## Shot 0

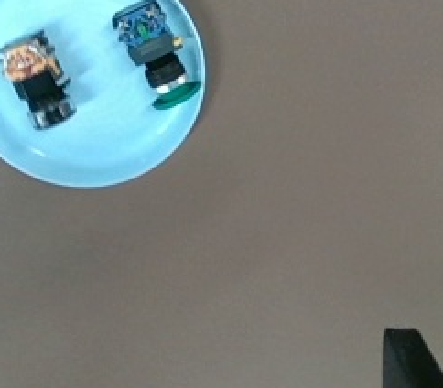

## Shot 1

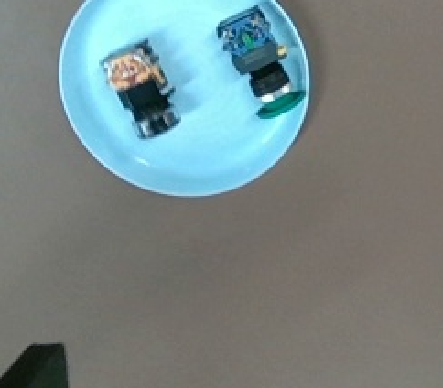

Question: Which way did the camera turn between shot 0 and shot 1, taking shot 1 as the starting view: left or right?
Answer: right

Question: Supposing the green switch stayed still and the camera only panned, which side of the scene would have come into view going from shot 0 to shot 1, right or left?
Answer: left

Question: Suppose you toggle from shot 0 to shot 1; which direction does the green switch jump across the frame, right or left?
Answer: right

